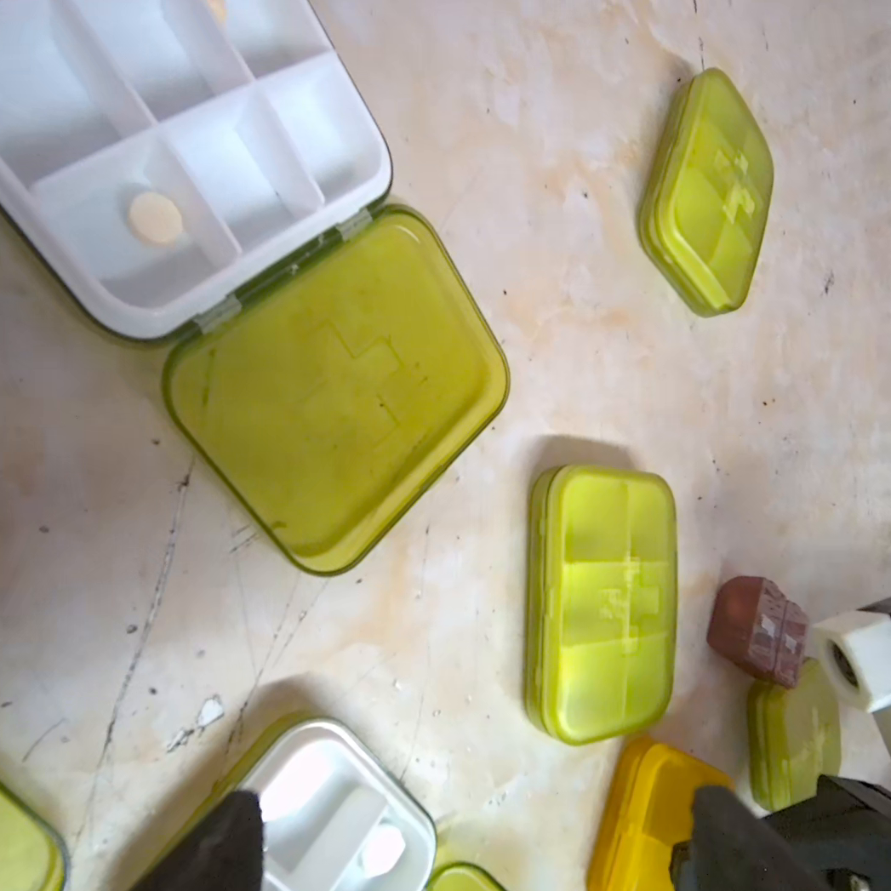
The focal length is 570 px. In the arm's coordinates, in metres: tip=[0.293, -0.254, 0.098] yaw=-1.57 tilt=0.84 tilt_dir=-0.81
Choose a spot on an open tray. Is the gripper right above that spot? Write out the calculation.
Open tray: pixel (348, 829)
Where the gripper would land: (291, 708)
Error right in the image: about 0.012 m
Error up in the image: about -0.030 m
Image right, in the arm's axes = (cos(yaw), sin(yaw)) = (cos(-1.57), sin(-1.57)) = (0.001, -1.000)
Image up, in the arm's axes = (-sin(yaw), cos(yaw)) = (1.000, 0.001)
Move = error right * image right + error up * image up = 0.012 * (0.001, -1.000) + (-0.030) * (1.000, 0.001) = (-0.030, -0.012) m
New position = tip + move = (0.293, -0.254) + (-0.030, -0.012) = (0.263, -0.266) m
Length of the move = sqrt((-0.030)^2 + (-0.012)^2) = 0.032 m
Lined up (within 0.02 m)? 0.032 >= 0.02, so no
